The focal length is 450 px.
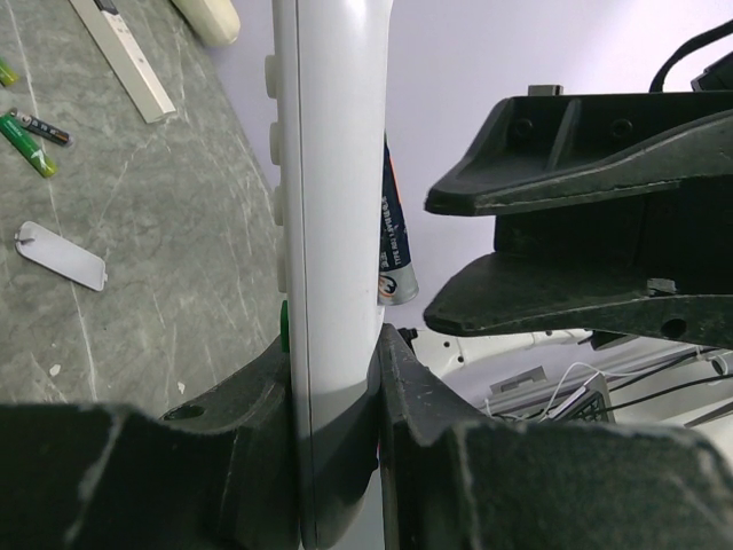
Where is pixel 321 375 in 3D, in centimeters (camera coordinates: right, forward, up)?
(-0.9, 8.9, -1.9)

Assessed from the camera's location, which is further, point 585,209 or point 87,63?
point 87,63

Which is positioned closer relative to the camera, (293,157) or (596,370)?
(293,157)

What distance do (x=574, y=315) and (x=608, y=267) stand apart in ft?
0.116

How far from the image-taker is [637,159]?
0.373 ft

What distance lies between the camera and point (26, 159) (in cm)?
29.8

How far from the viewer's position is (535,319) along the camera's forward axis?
0.120m

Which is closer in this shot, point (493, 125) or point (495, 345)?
point (493, 125)

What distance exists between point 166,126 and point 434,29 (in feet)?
1.449

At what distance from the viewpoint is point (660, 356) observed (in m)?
0.739

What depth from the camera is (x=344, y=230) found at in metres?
0.078

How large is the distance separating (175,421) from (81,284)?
282mm

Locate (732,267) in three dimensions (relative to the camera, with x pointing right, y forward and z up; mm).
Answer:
(121, 146, 3)

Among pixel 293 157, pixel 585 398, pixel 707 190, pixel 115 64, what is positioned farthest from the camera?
pixel 585 398

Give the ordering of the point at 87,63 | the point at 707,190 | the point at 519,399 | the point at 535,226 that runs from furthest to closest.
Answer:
the point at 519,399
the point at 87,63
the point at 535,226
the point at 707,190

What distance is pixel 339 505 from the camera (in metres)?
0.099

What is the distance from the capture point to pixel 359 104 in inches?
2.79

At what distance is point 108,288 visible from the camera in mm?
323

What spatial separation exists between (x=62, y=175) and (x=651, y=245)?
366 millimetres

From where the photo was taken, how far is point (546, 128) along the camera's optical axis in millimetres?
157

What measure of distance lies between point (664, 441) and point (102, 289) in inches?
13.82

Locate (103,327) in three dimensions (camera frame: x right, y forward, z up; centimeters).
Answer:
(-17.9, 30.5, -3.4)

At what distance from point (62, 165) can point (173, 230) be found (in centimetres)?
11.6
